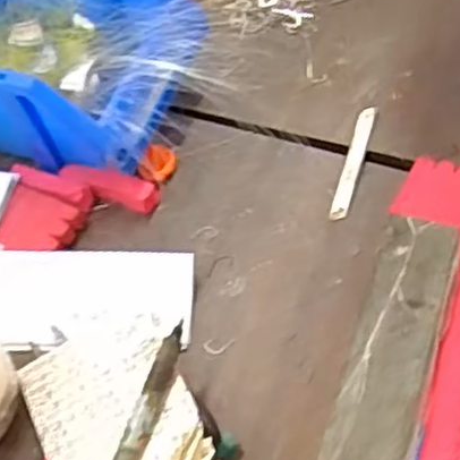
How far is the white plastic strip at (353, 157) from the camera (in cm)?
43.2
